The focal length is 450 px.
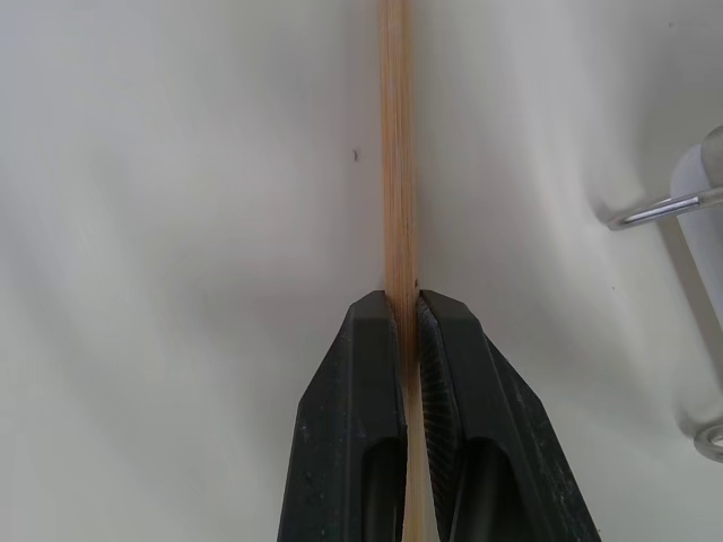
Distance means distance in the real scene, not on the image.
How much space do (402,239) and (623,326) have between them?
0.054 meters

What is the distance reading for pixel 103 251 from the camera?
101 millimetres

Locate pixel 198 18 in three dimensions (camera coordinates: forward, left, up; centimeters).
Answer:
(10.2, 3.8, 5.9)

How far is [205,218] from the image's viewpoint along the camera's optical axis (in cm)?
10.0

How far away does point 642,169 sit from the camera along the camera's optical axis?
0.101 m

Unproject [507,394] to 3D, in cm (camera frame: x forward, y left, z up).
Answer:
(6.6, -2.2, -1.8)

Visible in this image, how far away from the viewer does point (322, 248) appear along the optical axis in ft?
0.322

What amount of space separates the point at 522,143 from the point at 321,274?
2.14 inches

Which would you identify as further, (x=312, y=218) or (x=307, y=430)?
(x=312, y=218)

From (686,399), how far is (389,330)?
3.00 inches

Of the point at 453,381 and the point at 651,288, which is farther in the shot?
the point at 651,288

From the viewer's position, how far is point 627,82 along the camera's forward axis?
0.331ft

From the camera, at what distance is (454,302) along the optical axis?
0.089m

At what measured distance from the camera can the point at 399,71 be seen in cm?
9.6

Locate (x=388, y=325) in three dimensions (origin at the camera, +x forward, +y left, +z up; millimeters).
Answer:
(76, -5, -9)

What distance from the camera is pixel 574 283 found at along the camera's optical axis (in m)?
0.100

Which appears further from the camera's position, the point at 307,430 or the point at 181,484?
the point at 181,484

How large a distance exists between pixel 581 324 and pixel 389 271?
45 mm

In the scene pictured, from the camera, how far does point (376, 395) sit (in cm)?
6.4

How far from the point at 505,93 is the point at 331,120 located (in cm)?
4.0
